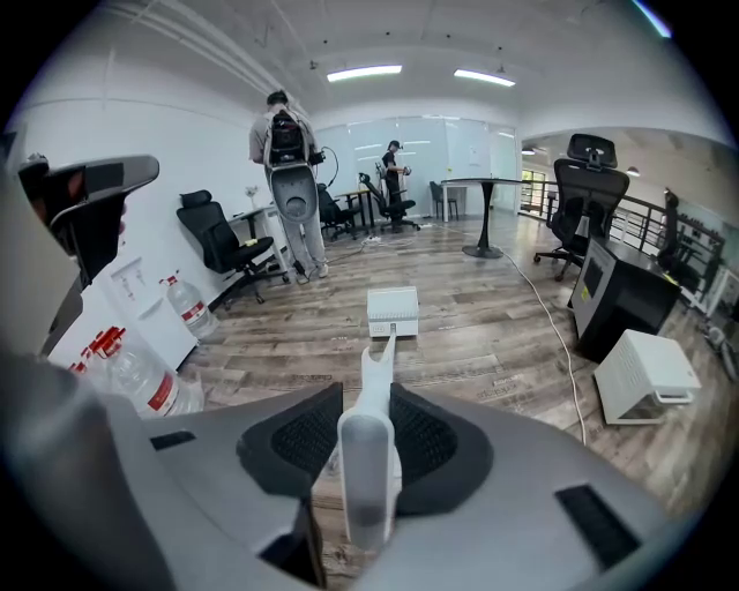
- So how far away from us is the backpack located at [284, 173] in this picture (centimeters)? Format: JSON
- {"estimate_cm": 102}
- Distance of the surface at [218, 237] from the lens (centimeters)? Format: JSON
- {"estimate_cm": 120}
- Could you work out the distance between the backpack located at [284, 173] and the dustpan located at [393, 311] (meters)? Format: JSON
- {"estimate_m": 1.22}
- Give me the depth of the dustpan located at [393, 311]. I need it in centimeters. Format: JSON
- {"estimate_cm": 73}
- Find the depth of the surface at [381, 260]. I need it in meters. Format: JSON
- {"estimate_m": 1.69}
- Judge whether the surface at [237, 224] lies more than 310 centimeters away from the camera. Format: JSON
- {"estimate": false}
